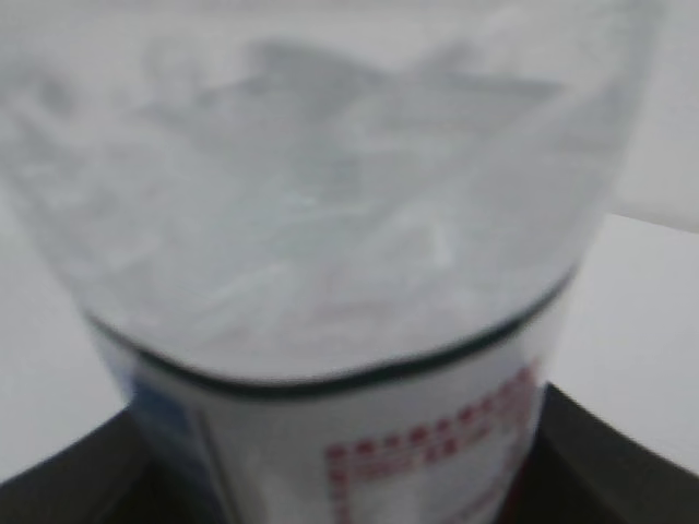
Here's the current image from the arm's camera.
The estimated depth of the spot at pixel (677,105) from the camera is 38.4 cm.
Of the spot at pixel (635,258) and the spot at pixel (107,361), the one with the larger depth is the spot at pixel (635,258).
Looking at the spot at pixel (647,421) and the spot at pixel (582,342), the one further back is the spot at pixel (582,342).
The spot at pixel (646,397) lies at roughly 28.1 cm from the camera.
Relative to the camera, the spot at pixel (34,349) sits at a depth of 28.8 cm.
